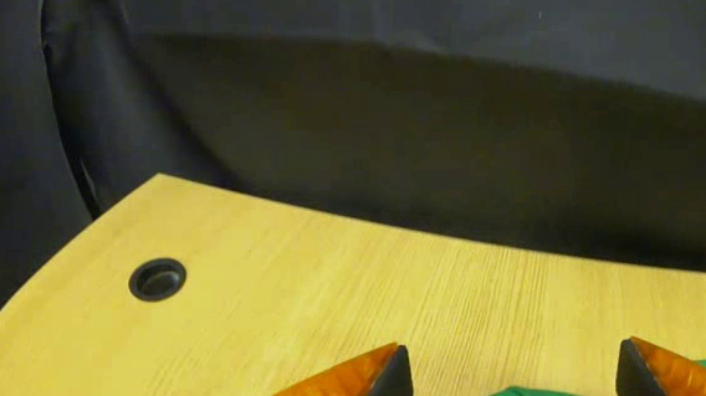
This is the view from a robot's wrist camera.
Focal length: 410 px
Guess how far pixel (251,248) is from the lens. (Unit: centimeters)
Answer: Around 43.1 centimetres.
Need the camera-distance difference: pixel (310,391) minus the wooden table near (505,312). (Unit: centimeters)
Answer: Around -19.6 centimetres.
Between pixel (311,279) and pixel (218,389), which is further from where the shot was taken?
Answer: Pixel (311,279).
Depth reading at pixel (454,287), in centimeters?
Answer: Around 34.3 centimetres.
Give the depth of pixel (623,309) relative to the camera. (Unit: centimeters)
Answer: Around 28.0 centimetres.
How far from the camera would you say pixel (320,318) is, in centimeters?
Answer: Around 34.2 centimetres.
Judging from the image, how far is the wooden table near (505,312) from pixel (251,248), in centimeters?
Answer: Around 27.4 centimetres.
